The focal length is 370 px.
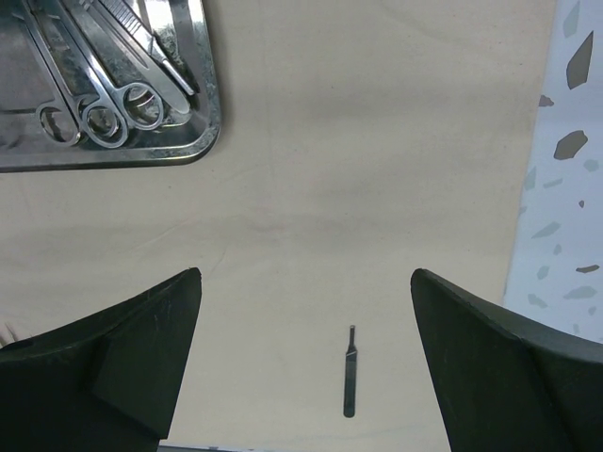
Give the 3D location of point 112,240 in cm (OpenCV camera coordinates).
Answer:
(-15.1, 0.7, 28.3)

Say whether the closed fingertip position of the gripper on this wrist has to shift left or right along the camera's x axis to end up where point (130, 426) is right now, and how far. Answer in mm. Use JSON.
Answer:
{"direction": "left", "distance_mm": 43}

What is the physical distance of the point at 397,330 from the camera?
301mm

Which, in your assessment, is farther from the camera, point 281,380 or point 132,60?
point 281,380

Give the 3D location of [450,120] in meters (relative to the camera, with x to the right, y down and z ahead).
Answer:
(0.082, -0.065, 0.213)

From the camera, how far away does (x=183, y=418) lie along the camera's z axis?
1.313 ft

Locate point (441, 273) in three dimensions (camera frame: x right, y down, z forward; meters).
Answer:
(0.096, 0.030, 0.268)

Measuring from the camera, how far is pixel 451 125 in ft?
0.703

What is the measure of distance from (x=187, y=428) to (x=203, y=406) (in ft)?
0.178

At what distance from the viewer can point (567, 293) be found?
267mm

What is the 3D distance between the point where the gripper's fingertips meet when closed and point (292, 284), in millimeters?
140

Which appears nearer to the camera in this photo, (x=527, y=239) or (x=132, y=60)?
(x=132, y=60)

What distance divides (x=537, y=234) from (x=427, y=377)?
0.157 meters

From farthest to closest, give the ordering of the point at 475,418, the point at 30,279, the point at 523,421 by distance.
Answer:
1. the point at 30,279
2. the point at 475,418
3. the point at 523,421

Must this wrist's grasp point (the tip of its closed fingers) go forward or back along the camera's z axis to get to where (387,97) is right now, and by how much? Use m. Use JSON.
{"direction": "forward", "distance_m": 0.061}

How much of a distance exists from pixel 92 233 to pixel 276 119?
0.172 m

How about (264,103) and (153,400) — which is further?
(264,103)

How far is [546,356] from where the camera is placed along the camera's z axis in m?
0.065

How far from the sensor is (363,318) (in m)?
0.298

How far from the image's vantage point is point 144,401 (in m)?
0.098

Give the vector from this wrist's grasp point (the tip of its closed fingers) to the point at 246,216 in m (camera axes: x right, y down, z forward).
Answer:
(-0.042, -0.029, 0.110)

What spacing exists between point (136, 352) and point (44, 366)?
0.107 feet

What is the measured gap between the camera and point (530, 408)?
0.228 feet

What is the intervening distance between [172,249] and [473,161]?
8.60 inches

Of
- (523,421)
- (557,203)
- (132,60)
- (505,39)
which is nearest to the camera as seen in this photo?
(523,421)

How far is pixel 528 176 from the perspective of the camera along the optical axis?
0.740 feet

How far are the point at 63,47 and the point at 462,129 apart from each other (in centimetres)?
23.6
